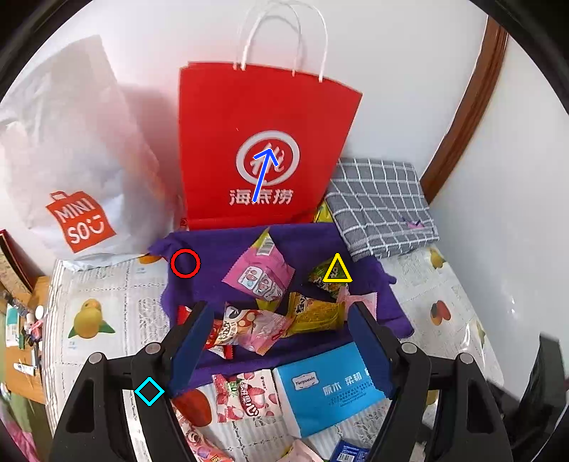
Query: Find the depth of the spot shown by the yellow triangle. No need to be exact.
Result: 31cm
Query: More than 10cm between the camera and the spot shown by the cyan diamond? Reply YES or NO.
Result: NO
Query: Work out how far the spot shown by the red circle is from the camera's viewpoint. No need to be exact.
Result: 30cm
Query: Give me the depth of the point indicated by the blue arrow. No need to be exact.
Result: 26cm
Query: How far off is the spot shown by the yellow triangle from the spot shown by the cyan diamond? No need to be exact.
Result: 29cm
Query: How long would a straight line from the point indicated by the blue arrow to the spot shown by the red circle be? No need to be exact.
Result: 20cm
